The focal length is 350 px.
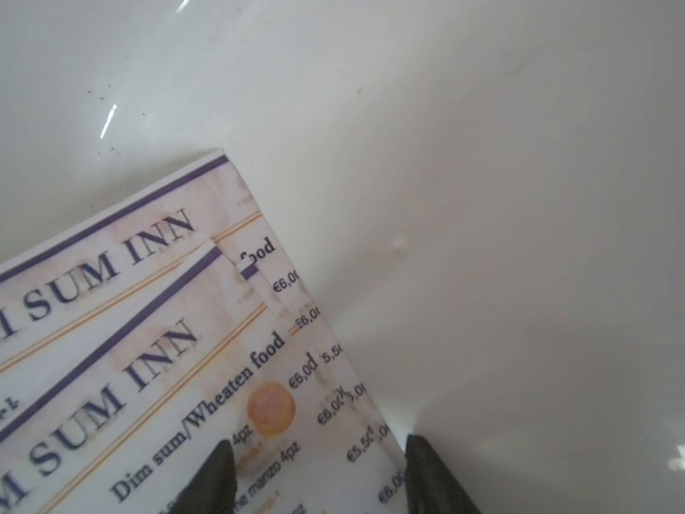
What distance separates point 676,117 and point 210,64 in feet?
0.392

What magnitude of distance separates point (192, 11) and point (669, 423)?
159mm

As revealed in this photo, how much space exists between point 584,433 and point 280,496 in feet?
0.251

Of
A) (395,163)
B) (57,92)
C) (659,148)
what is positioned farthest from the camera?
(57,92)

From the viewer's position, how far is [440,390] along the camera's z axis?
0.305 ft

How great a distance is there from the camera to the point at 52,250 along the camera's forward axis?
9.4cm

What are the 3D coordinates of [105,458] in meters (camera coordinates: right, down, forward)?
(-0.061, 0.049, 0.086)

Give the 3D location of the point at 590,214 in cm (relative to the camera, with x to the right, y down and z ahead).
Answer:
(5.1, -0.8, 7.4)

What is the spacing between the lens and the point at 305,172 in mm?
104

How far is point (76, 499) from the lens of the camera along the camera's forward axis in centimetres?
8.3

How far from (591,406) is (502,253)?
3.6cm

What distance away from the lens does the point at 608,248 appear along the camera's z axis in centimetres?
7.3

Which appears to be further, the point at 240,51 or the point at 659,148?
the point at 240,51

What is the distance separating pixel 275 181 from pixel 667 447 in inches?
4.36

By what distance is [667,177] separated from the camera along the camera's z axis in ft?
0.222

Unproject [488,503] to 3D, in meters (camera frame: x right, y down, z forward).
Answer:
(0.037, 0.059, 0.090)

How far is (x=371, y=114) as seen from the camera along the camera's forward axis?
9.2cm

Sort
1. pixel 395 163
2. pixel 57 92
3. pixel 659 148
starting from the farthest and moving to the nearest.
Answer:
1. pixel 57 92
2. pixel 395 163
3. pixel 659 148

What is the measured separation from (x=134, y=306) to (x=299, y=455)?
62 millimetres

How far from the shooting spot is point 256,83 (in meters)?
0.107

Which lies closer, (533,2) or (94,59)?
(533,2)

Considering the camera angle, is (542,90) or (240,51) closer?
(542,90)

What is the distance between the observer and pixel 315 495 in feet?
0.314
